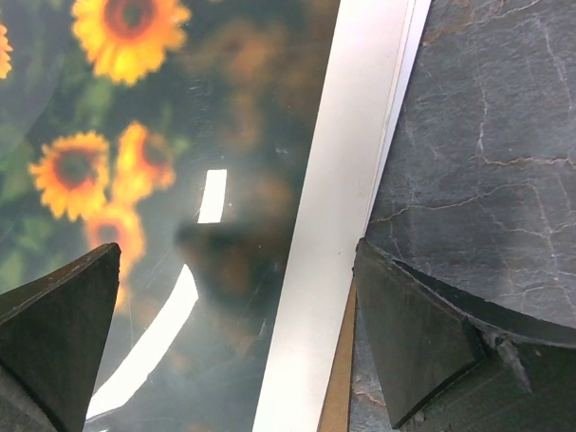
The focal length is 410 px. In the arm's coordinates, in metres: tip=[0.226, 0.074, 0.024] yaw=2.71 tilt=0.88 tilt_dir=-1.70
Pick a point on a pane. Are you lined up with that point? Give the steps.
Pane: at (95, 103)
Going straight down, the gripper lands at: (249, 245)
Error right in the picture ≈ -0.073 m
Error up in the picture ≈ 0.061 m
Picture right, in the arm's axes = (cos(yaw), sin(yaw)) = (cos(2.71), sin(2.71)) = (-0.908, 0.418)
Picture up, in the arm's axes = (-sin(yaw), cos(yaw)) = (-0.418, -0.908)
Move = error right × picture right + error up × picture up = -0.073 × (-0.908, 0.418) + 0.061 × (-0.418, -0.908) = (0.041, -0.086) m
Goal = tip + move = (0.226, 0.074) + (0.041, -0.086) = (0.267, -0.012) m
Length of the move = √(0.041² + (-0.086)²) = 0.095 m
Lined up (within 0.02 m)? 0.095 ≥ 0.02, so no
